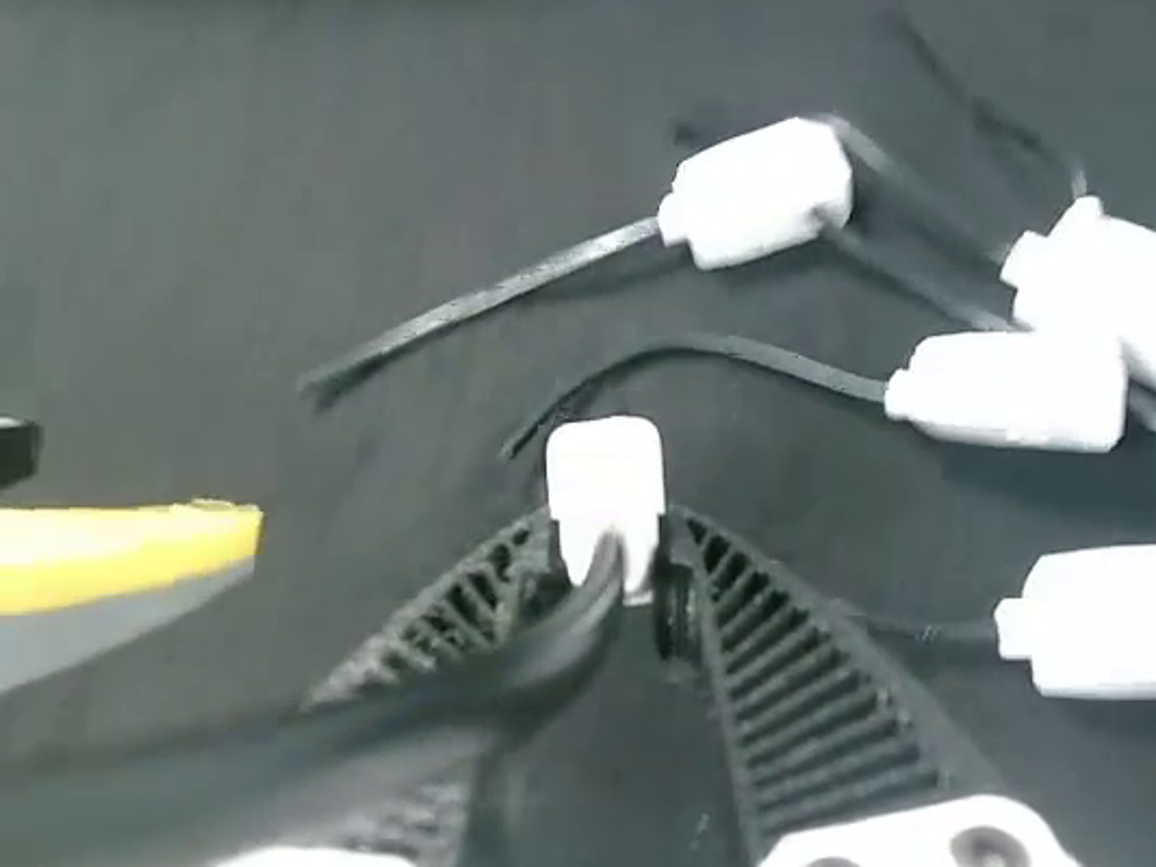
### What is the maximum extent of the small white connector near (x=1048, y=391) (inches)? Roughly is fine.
2 inches

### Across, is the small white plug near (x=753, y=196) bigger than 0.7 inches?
Yes

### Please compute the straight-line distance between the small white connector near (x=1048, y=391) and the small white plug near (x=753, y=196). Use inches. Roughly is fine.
4 inches

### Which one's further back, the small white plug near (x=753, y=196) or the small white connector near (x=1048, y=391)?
The small white plug

